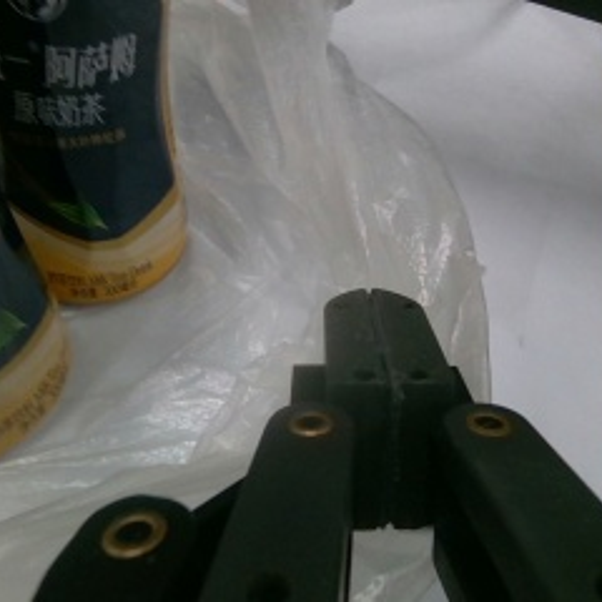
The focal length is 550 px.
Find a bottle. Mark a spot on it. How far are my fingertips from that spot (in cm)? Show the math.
Where the fingertips would meet: pixel (362, 337), depth ≈ 11.4 cm
Bottle: pixel (66, 61), depth ≈ 11.6 cm
Ahead = object depth − fingertip depth = 11.6 − 11.4 = 0.2 cm
Right of the fingertips ≈ -6.3 cm
Down from the fingertips ≈ -5.9 cm
Distance = √(ahead² + right² + down²) = √(0.2² + (-6.3)² + (-5.9)²) = 8.6 cm
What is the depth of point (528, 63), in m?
0.336
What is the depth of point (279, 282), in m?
0.192
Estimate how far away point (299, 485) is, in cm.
6.1
